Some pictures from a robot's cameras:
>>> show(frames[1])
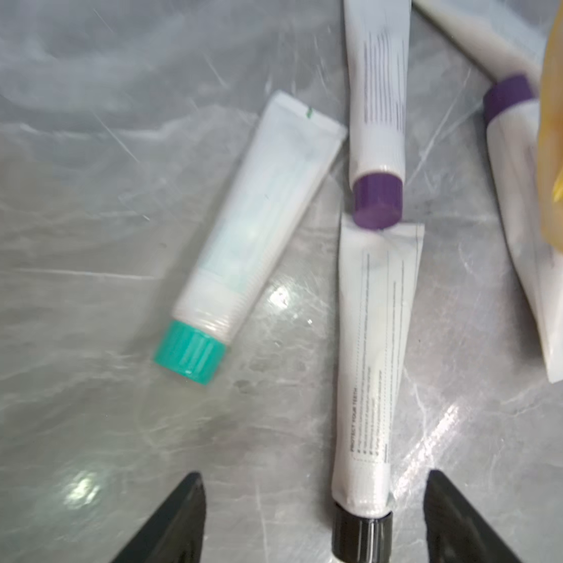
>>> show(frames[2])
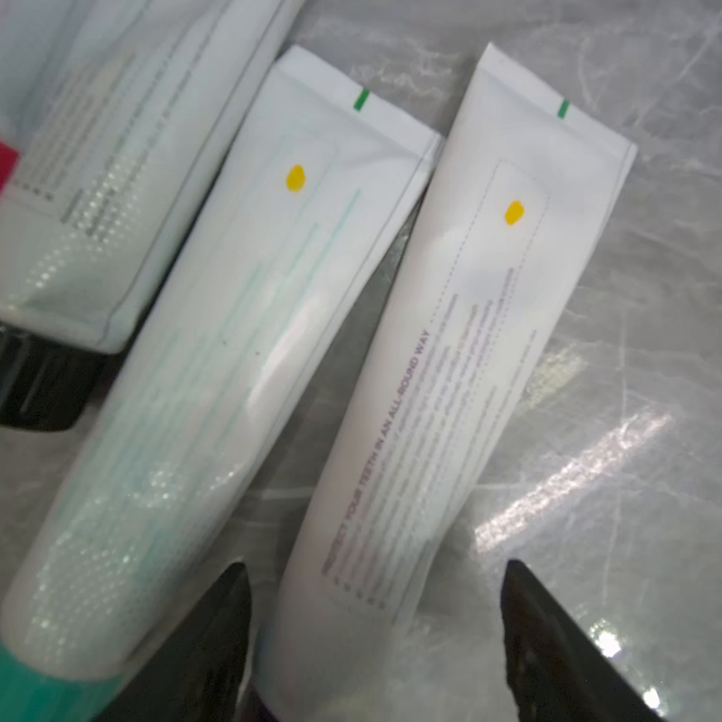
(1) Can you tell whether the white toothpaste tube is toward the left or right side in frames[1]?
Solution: Right.
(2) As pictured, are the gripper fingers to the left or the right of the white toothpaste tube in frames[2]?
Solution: Left.
